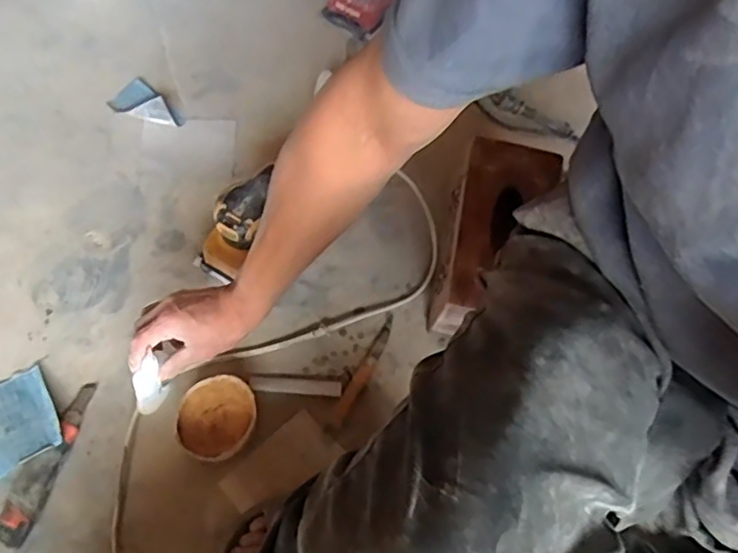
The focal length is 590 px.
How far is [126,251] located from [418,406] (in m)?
0.62

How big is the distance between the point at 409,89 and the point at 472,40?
0.05 meters

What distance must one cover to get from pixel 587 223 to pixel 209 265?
503mm

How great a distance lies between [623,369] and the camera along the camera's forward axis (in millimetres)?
330

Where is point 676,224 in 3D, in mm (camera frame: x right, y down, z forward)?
(136, -21, 294)

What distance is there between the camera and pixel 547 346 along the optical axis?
318mm

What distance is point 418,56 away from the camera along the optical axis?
1.126 feet

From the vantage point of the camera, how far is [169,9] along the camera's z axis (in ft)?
3.38

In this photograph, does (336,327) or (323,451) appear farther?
(336,327)

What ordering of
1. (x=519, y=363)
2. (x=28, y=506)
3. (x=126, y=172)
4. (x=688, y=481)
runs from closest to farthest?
(x=519, y=363) < (x=688, y=481) < (x=28, y=506) < (x=126, y=172)

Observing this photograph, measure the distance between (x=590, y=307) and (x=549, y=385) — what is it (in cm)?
7.3

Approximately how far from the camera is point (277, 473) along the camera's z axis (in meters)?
0.67

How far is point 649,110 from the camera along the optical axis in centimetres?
27.4

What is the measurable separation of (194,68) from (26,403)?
1.965 feet

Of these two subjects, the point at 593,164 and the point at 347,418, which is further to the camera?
the point at 347,418

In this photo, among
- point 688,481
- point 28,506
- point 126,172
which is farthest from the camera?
point 126,172

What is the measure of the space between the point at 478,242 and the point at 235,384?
341mm

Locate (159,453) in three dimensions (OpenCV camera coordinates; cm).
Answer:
(-24.4, 20.6, 64.4)

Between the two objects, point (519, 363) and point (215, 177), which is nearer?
point (519, 363)

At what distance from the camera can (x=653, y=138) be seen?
0.916 ft

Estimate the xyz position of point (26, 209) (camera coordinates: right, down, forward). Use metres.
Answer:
(-0.481, -0.095, 0.785)

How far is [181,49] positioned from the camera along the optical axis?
3.243 feet

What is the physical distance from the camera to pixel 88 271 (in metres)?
0.76
